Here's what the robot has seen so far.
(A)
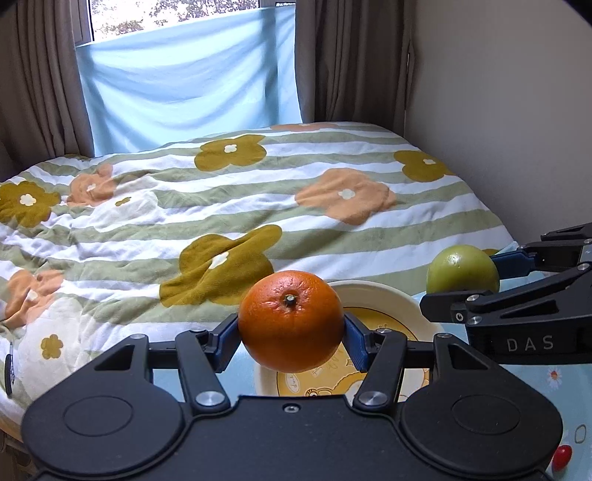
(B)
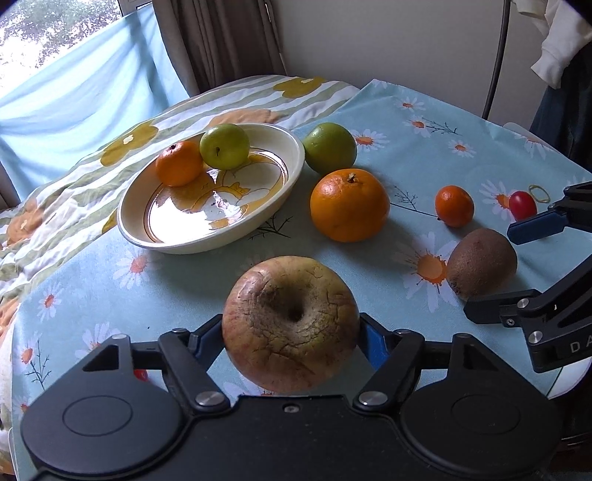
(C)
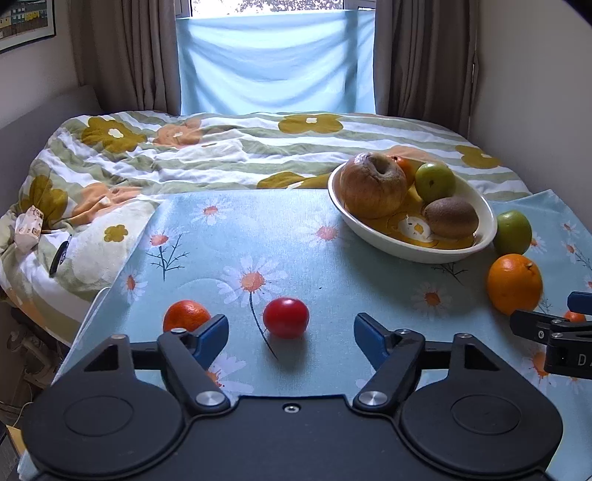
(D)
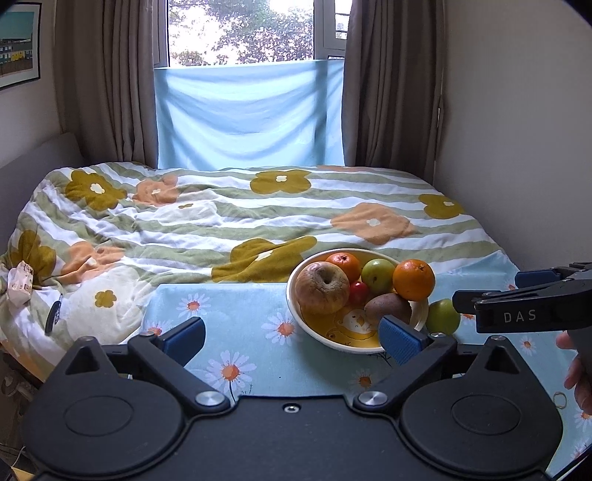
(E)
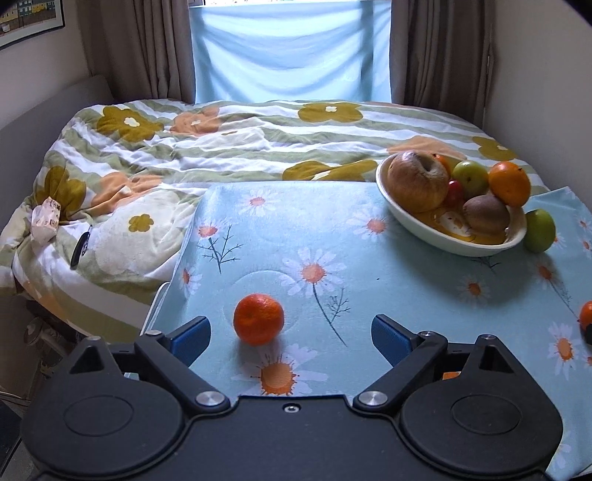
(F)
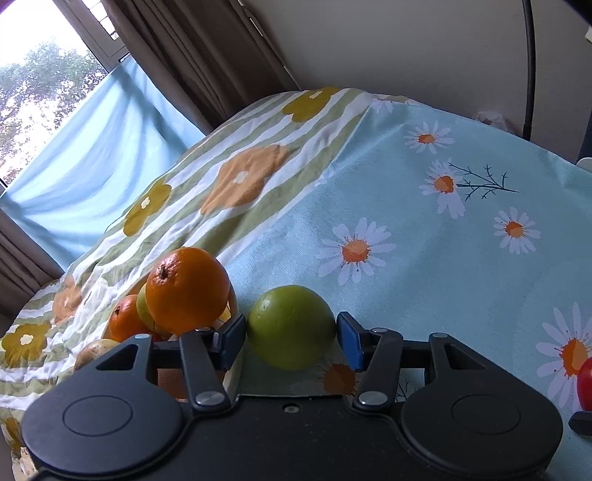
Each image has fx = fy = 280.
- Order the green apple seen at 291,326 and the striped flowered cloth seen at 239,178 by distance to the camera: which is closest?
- the green apple
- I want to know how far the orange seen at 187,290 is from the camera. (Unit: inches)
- 6.3 inches
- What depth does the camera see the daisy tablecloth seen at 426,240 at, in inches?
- 7.3 inches
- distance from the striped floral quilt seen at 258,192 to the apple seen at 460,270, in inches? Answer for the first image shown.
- 27.7 inches
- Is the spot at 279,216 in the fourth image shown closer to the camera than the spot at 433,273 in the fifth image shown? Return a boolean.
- false
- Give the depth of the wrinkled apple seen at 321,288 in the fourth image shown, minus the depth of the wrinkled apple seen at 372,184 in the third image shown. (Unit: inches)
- 3.5 inches
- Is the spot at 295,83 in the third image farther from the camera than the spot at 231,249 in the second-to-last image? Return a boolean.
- true
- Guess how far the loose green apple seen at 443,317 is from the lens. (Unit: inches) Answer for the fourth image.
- 12.7 inches
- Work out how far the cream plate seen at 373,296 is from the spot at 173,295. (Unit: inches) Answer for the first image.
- 17.0 inches
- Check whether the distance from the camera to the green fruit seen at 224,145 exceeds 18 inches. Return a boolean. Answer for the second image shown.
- false
